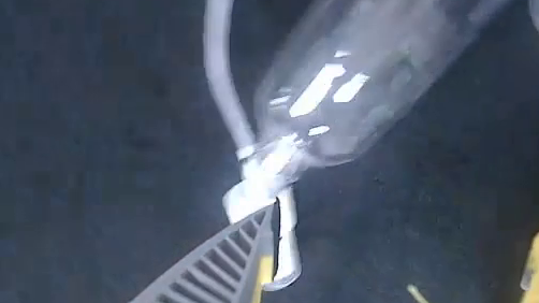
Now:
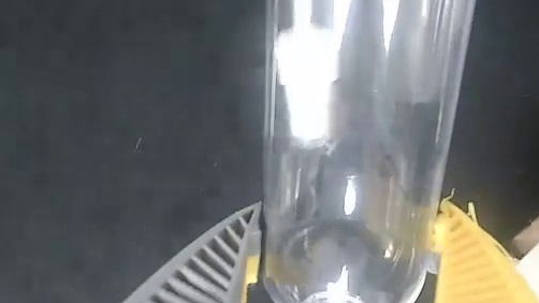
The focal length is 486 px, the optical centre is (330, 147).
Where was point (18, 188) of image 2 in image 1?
out of view
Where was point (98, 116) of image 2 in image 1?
[96, 265]
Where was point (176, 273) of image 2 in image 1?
on the gripper
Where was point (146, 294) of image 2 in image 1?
on the gripper
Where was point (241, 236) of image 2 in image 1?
on the gripper
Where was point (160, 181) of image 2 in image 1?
out of view
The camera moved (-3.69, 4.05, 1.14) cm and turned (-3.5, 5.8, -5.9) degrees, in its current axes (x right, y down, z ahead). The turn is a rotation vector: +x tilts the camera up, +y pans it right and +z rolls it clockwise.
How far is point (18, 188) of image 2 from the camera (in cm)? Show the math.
Same point in image 1: out of view, so can't triangulate
Depth ≈ 21.5 cm
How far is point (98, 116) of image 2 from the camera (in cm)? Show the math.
Same point in image 1: (96, 265)
Lens distortion: small
With the camera's turn undone = (96, 265) rotated by (3.5, -5.8, 5.9) degrees = (25, 212)
Parallax in y = 212 − 116 = 96 px
Pixels from centre = 212 − 147 = 65 px
Depth = (focal length × move down − pixels from centre × move ahead) ÷ parallax = (486 × 4.05 − 65 × 1.14) ÷ 96 = (1968.3 − 74.1) ÷ 96 = 1894.2 ÷ 96 = 19.7 cm
